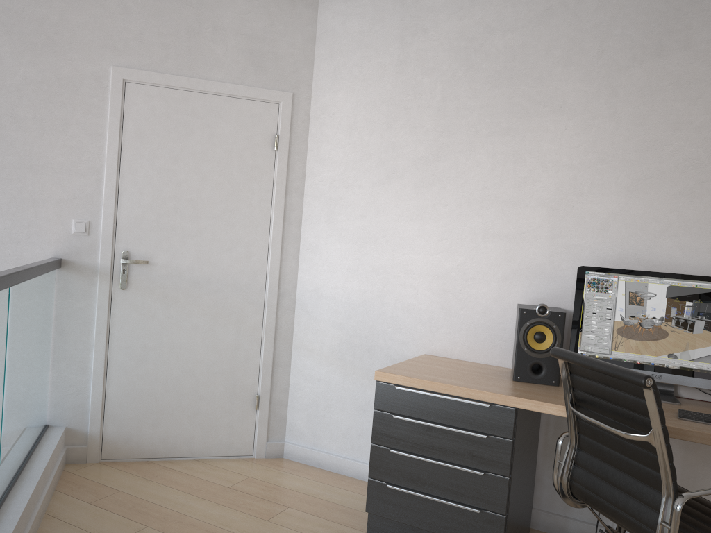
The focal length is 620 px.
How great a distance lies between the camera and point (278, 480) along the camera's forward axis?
10.8 feet

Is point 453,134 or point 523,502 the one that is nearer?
point 523,502

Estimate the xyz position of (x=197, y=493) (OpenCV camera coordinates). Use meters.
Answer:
(-0.78, 1.13, 3.06)

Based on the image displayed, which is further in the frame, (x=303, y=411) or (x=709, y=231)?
(x=303, y=411)

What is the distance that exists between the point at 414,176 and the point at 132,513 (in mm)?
2130

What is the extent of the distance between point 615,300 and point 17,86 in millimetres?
3075

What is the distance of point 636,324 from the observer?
2624 millimetres

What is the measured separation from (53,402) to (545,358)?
253 centimetres

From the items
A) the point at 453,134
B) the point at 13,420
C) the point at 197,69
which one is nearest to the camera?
the point at 13,420

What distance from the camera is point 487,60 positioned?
309cm

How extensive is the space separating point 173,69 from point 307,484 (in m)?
2.36

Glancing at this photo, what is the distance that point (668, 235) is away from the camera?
2709mm

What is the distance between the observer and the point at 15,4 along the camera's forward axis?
311 cm

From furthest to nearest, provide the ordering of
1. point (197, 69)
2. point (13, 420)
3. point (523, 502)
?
point (197, 69), point (523, 502), point (13, 420)

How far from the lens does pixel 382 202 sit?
3362 mm

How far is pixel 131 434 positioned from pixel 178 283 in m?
0.87

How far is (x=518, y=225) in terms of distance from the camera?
9.90 feet

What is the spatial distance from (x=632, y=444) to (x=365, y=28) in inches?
99.2

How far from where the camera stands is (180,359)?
3448 millimetres

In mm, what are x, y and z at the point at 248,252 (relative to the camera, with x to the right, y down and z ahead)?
(-614, -77, 3522)

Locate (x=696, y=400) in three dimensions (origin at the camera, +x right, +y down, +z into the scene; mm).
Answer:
(1453, 573, 2628)

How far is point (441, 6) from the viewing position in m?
3.21

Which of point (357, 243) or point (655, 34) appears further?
point (357, 243)
